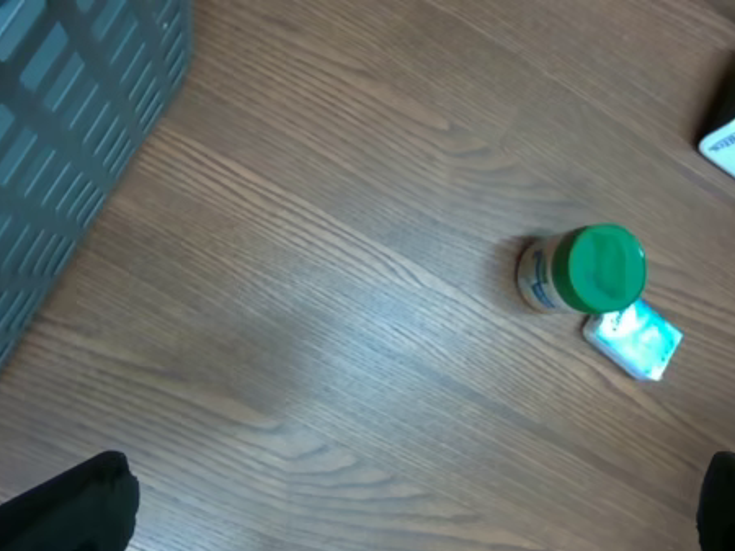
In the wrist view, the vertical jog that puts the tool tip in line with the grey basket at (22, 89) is 56 mm up.
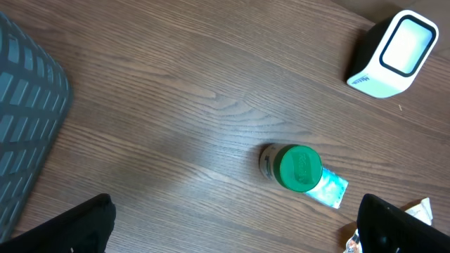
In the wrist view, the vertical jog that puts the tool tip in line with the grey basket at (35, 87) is 9 mm up.
